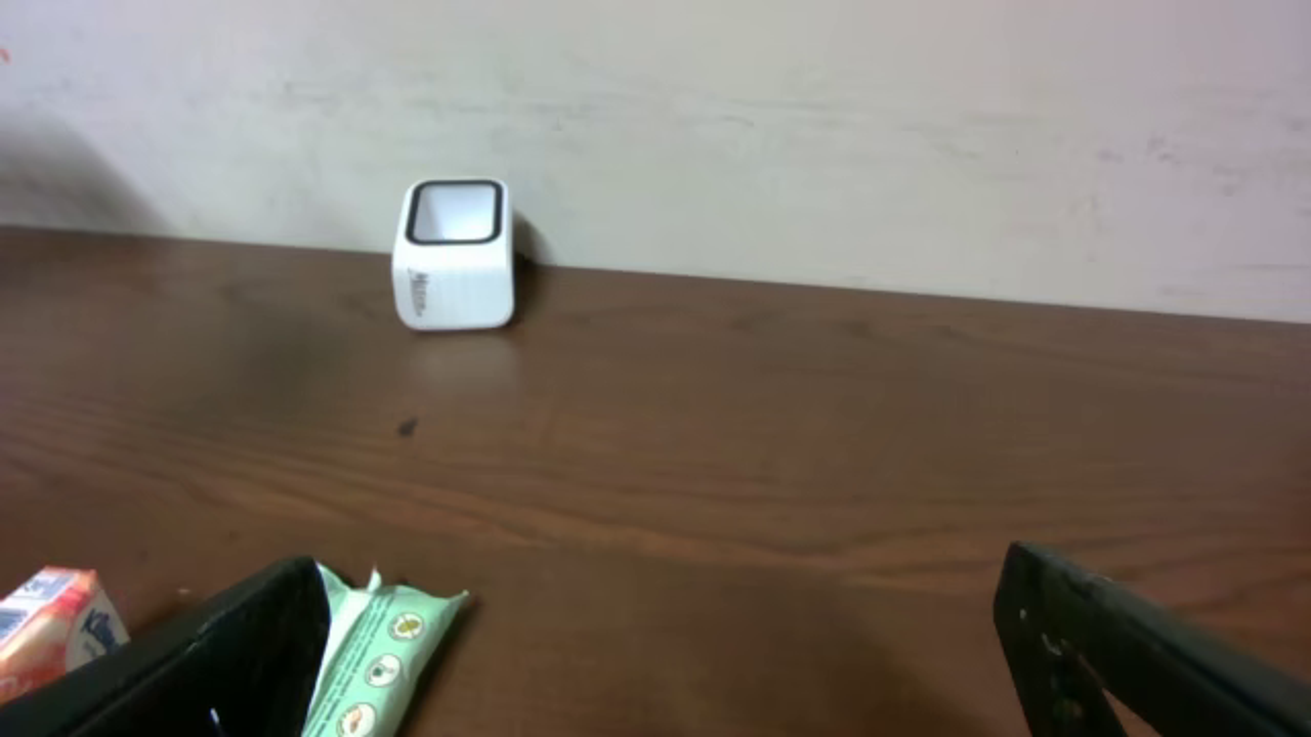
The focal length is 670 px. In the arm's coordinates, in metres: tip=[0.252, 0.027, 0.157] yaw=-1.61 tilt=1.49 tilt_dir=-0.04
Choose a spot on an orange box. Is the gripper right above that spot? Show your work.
Orange box: at (62, 625)
Spot straight below the gripper: below the picture
Gap right in the picture ≈ -0.200 m
Gap up in the picture ≈ 0.086 m
Picture right, in the arm's axes = (cos(yaw), sin(yaw)) = (cos(-1.61), sin(-1.61)) = (-0.039, -0.999)
Picture up, in the arm's axes = (-sin(yaw), cos(yaw)) = (0.999, -0.039)
Move = gap right · picture right + gap up · picture up = -0.200 · (-0.039, -0.999) + 0.086 · (0.999, -0.039) = (0.094, 0.196) m
New position = tip + move = (0.252, 0.027) + (0.094, 0.196) = (0.346, 0.223) m
Length of the move = √(0.094² + 0.196²) = 0.217 m
Lined up (within 0.02 m)? 0.217 ≥ 0.02, so no
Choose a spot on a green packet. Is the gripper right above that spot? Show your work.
Green packet: at (390, 625)
Spot straight below the gripper: below the picture
Gap right in the picture ≈ -0.097 m
Gap up in the picture ≈ 0.104 m
Picture right, in the arm's axes = (cos(yaw), sin(yaw)) = (cos(-1.61), sin(-1.61)) = (-0.039, -0.999)
Picture up, in the arm's axes = (-sin(yaw), cos(yaw)) = (0.999, -0.039)
Move = gap right · picture right + gap up · picture up = -0.097 · (-0.039, -0.999) + 0.104 · (0.999, -0.039) = (0.108, 0.093) m
New position = tip + move = (0.252, 0.027) + (0.108, 0.093) = (0.360, 0.120) m
Length of the move = √(0.108² + 0.093²) = 0.143 m
Lined up (within 0.02 m)? 0.143 ≥ 0.02, so no
